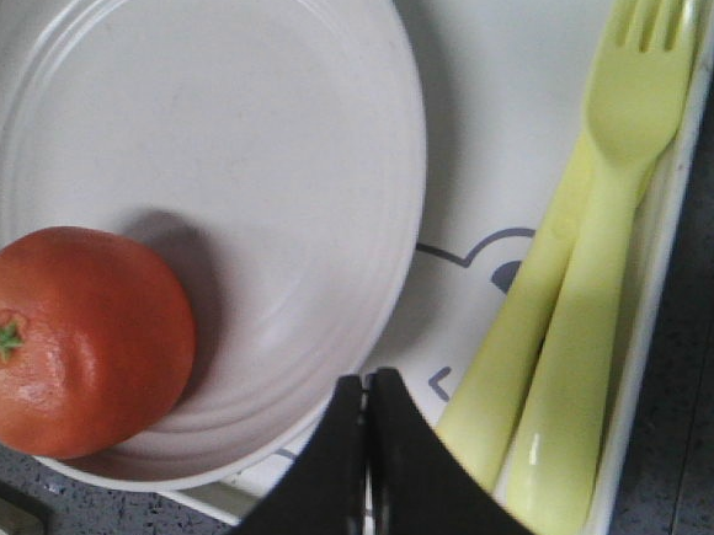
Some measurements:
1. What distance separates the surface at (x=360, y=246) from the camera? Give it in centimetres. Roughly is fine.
Depth: 20 cm.
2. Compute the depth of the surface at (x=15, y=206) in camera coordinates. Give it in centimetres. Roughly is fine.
Depth: 25 cm.
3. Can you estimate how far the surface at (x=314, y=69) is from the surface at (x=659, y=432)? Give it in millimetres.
~153 mm
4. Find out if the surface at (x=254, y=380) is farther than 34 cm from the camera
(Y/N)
N.
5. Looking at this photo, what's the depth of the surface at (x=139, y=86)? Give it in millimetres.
The depth is 232 mm.
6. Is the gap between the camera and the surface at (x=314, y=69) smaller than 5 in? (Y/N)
N.
